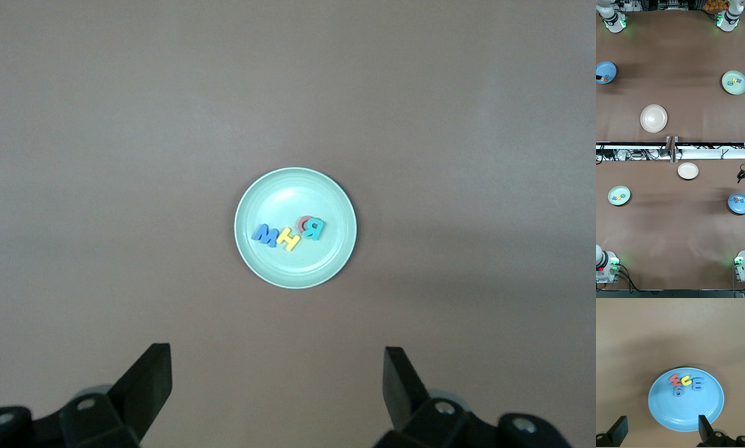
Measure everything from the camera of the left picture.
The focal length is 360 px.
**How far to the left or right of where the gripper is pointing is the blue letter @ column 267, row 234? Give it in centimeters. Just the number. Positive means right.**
-4.6

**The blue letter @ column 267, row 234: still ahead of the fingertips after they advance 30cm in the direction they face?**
Yes.

